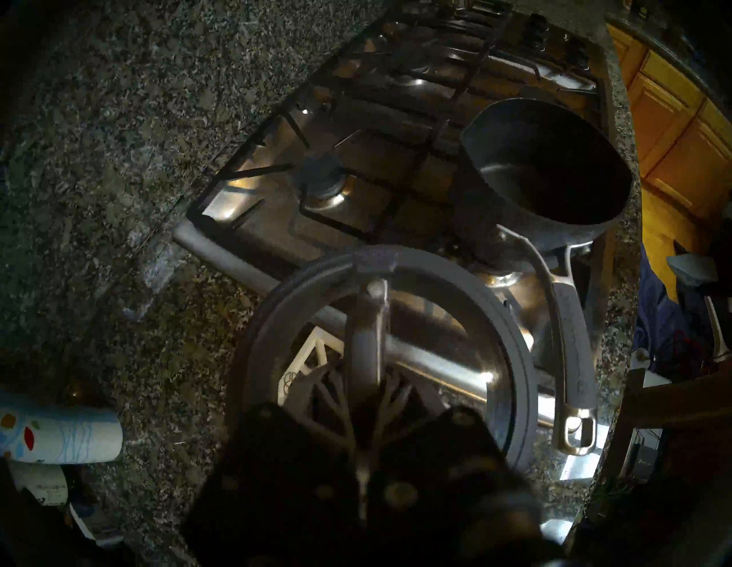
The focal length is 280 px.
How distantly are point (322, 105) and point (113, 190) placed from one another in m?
0.31

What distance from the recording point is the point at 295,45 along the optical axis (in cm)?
43.0

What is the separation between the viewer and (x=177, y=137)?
0.33 metres

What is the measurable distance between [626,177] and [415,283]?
0.724 feet

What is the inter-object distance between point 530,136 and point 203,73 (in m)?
0.41

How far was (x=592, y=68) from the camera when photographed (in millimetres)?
446

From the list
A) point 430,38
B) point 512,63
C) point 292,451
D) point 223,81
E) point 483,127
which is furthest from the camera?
point 430,38

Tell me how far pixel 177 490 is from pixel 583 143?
1.768ft

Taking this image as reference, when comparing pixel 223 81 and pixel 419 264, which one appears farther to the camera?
pixel 223 81

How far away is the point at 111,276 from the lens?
323 millimetres

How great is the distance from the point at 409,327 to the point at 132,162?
1.244 feet

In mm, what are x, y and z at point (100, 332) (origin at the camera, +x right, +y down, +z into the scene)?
(-352, 64, 311)

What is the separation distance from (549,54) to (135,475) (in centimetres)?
96.8

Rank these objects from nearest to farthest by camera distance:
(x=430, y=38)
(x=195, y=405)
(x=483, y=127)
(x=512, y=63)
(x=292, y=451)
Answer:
1. (x=292, y=451)
2. (x=483, y=127)
3. (x=195, y=405)
4. (x=512, y=63)
5. (x=430, y=38)

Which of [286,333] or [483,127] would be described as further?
[483,127]

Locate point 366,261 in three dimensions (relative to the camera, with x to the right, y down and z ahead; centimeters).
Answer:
(0.1, -1.2, 13.9)

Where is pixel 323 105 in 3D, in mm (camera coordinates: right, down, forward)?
(-62, -271, 395)

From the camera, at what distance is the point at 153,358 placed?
295 mm

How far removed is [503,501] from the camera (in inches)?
1.94

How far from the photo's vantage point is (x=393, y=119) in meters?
0.37

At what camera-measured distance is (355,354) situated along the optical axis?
0.10 meters

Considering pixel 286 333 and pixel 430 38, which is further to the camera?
pixel 430 38

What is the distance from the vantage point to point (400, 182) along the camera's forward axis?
0.33 m
